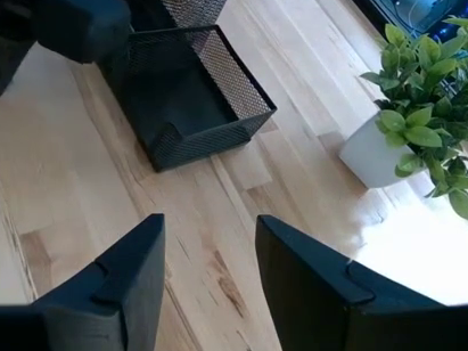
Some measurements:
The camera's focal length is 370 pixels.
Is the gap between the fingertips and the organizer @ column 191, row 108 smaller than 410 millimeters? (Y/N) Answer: Y
